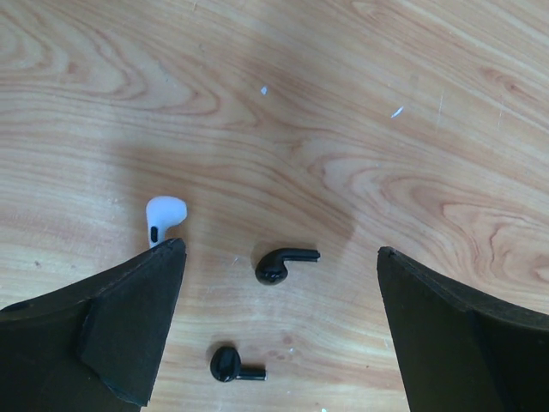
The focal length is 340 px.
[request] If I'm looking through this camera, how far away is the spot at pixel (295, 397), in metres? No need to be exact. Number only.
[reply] 0.19
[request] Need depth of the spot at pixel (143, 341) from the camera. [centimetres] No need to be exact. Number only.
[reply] 11
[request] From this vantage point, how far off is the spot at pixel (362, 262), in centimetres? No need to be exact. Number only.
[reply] 18
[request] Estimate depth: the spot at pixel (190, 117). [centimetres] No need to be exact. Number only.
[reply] 14
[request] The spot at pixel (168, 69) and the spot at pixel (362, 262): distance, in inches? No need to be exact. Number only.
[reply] 5
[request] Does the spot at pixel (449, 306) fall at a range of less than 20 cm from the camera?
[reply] Yep
